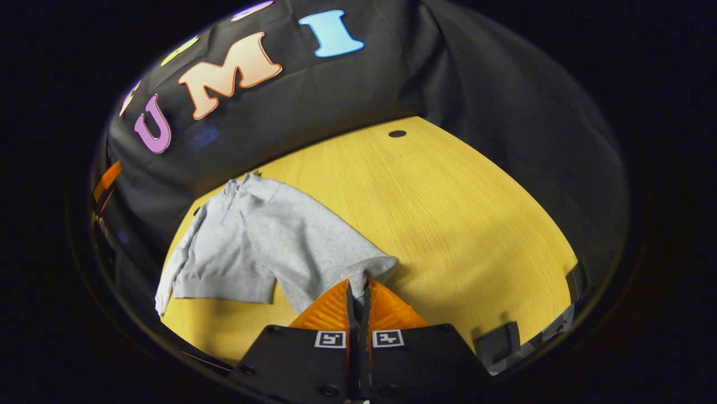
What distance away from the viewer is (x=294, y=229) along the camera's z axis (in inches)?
11.22

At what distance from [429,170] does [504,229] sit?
20.0cm

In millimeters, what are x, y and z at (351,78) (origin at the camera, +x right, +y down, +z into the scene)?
(-26, -487, 454)

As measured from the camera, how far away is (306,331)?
63mm

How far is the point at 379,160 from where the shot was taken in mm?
415

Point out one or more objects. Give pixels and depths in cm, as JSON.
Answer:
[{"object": "yellow wooden table", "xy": [448, 224], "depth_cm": 23.9}, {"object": "grey zip-neck sweatshirt", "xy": [263, 247], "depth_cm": 27.3}]

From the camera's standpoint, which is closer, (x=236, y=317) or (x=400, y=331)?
(x=400, y=331)

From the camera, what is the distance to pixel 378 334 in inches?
2.50

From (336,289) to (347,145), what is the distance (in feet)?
1.631

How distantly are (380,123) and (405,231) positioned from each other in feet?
1.698

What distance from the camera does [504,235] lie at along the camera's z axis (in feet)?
0.633

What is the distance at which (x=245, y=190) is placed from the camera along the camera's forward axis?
0.467 m

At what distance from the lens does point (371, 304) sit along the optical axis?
0.101 metres

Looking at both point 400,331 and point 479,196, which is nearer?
point 400,331

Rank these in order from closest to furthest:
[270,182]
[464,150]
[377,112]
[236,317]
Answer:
[236,317], [464,150], [270,182], [377,112]

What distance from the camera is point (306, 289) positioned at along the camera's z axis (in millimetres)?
201

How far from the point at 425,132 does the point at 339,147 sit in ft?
0.890

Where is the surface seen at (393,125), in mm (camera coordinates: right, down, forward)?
(119, -321, 559)
